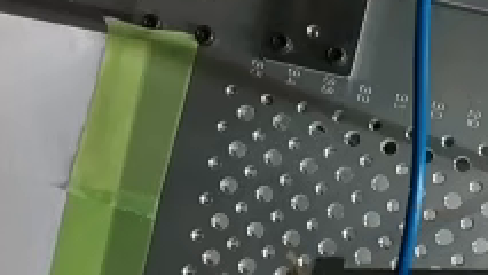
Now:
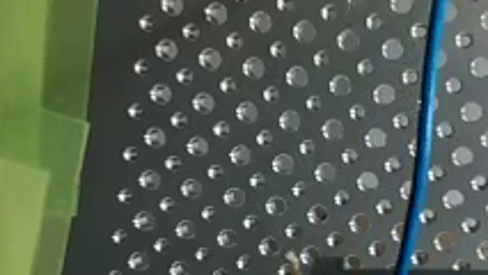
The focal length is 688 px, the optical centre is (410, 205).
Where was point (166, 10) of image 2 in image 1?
out of view
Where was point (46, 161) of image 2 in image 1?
out of view
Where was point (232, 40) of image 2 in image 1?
out of view
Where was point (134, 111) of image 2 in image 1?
out of view
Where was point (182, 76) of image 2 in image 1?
out of view
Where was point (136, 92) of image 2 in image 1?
out of view
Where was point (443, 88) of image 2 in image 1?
out of view
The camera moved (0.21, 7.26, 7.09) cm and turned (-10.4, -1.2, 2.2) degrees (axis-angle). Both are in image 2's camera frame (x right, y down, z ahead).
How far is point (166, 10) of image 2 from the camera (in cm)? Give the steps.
Match in image 1: out of view, so can't triangulate
Depth ≈ 30.8 cm
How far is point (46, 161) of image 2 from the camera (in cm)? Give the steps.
Match in image 1: out of view, so can't triangulate
Depth ≈ 32.4 cm
